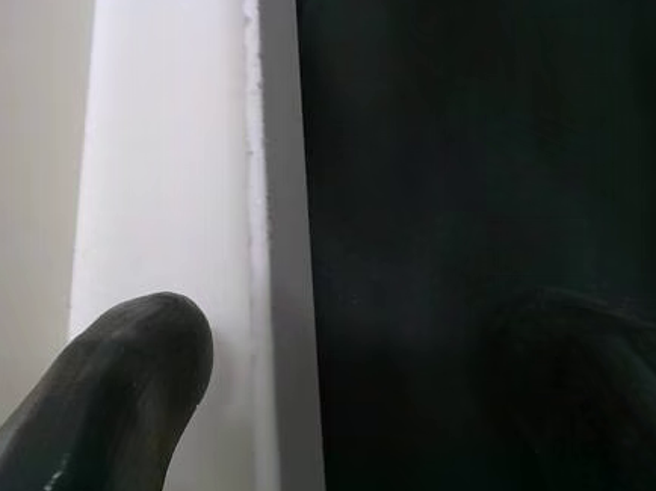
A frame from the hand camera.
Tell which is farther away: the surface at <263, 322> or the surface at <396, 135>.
The surface at <396, 135>
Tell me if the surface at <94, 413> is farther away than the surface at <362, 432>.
No
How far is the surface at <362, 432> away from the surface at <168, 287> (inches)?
1.9 inches
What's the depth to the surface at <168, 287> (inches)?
4.9 inches
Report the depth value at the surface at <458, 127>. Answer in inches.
5.1 inches
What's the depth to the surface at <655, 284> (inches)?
4.4 inches
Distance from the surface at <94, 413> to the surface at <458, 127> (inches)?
3.7 inches
